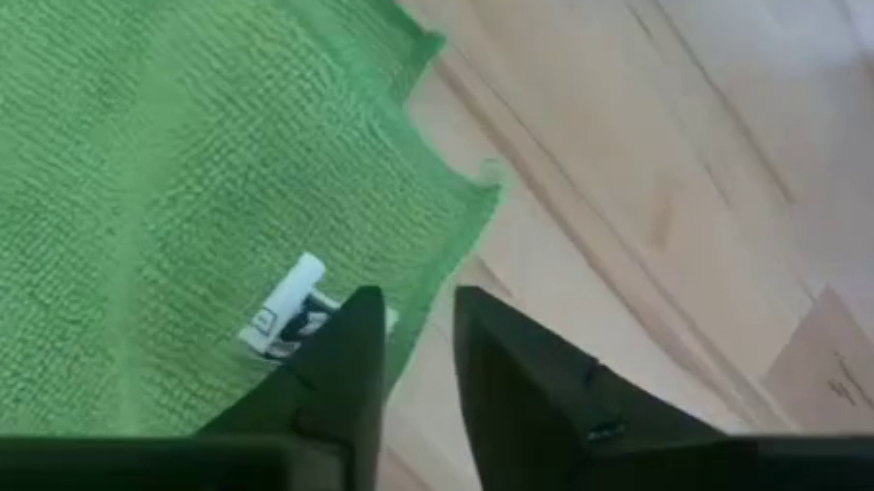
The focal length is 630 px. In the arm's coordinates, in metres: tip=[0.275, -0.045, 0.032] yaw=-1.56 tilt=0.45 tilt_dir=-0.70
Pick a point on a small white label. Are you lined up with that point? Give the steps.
Small white label: at (289, 310)
Where the gripper would land: (341, 270)
Error right in the image ≈ -0.014 m
Error up in the image ≈ -0.009 m
Image right, in the arm's axes = (cos(yaw), sin(yaw)) = (cos(-1.56), sin(-1.56)) = (0.011, -1.000)
Image up, in the arm's axes = (-sin(yaw), cos(yaw)) = (1.000, 0.011)
Move = error right × image right + error up × image up = -0.014 × (0.011, -1.000) + (-0.009) × (1.000, 0.011) = (-0.009, 0.014) m
Target = tip + move = (0.275, -0.045) + (-0.009, 0.014) = (0.266, -0.031) m
Length of the move = √((-0.009)² + 0.014²) = 0.017 m
Lined up (within 0.02 m)? 0.017 < 0.02, so yes
